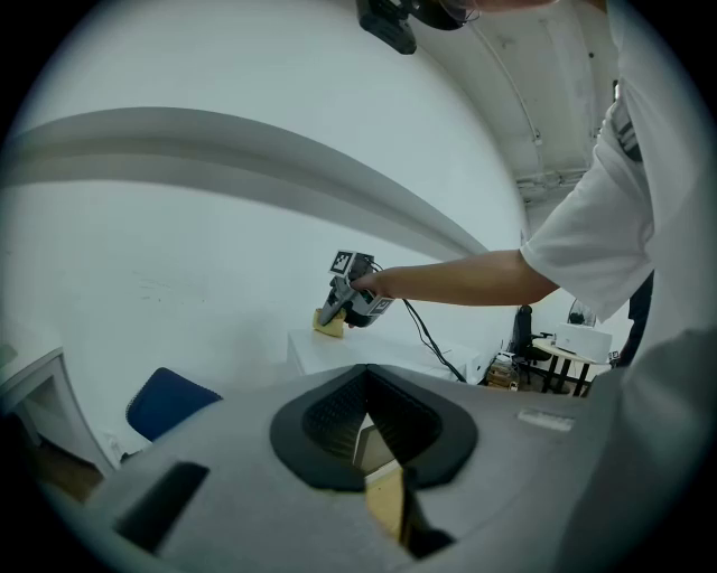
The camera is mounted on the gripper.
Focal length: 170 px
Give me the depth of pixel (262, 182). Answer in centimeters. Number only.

44.2

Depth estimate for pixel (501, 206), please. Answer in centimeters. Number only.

128.4

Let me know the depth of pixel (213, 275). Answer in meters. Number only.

0.398

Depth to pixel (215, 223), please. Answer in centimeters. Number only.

38.7

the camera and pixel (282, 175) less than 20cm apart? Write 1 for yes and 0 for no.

0

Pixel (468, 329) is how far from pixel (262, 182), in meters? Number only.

1.660

